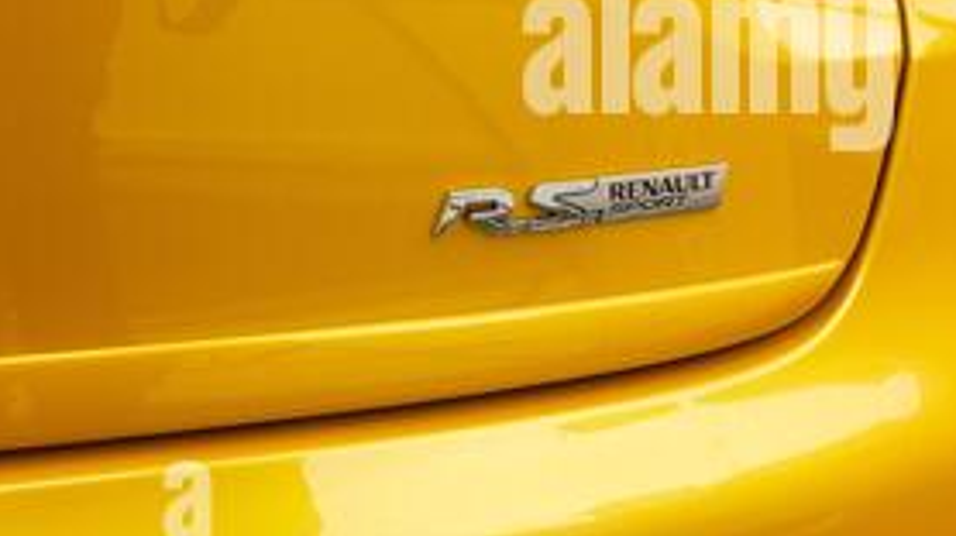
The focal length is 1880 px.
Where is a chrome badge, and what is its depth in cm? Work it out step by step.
Location: (586, 201)
Opposite edges: (435, 221), (723, 187)
Apparent span = sqrt((723 - 435)^2 + (221 - 187)^2) = 290 px
Real span ≈ 18.3 cm
Depth = focal length * real span / apparent span = 1880 * 18.3 / 290 = 118.6 cm
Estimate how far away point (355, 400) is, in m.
1.160
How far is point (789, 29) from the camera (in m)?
1.205
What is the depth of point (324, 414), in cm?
115.7
